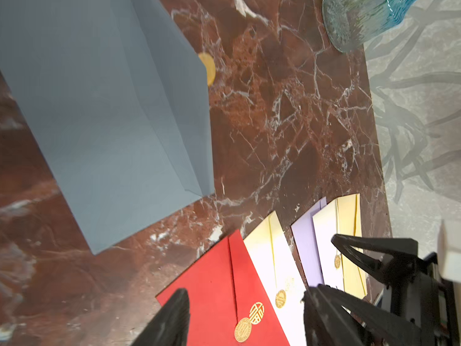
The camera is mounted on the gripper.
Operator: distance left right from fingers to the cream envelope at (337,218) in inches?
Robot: 7 in to the right, roughly.
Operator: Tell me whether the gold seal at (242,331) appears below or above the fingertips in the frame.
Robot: In the frame, the gold seal at (242,331) is below the fingertips.
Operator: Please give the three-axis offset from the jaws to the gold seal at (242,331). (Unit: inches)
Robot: That's 0 in to the left, 8 in down and 4 in forward.
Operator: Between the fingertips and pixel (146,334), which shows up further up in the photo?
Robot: In the photo, the fingertips appear further up.
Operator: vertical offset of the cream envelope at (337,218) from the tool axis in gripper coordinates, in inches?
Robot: For the arm to point straight at the cream envelope at (337,218), its up/down shift in gripper coordinates is 7 in down.
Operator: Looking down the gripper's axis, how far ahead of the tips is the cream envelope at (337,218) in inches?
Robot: Close to 11 in.
